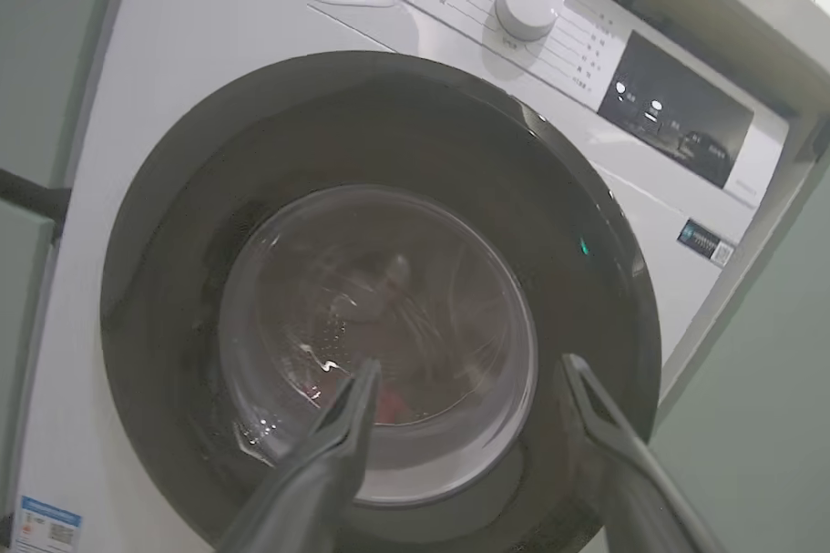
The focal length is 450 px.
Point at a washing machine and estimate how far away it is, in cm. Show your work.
Location: (431, 185)
Opposite edges: (61, 242), (663, 358)
Span in pixels = sqrt((663 - 61)^2 + (358 - 242)^2) = 613 px
Physical span ≈ 52.9 cm
Depth = focal length * physical span / span in pixels = 450 * 52.9 / 613 = 38.8 cm
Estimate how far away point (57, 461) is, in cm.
45.7
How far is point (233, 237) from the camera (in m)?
0.395
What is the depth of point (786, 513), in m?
0.613
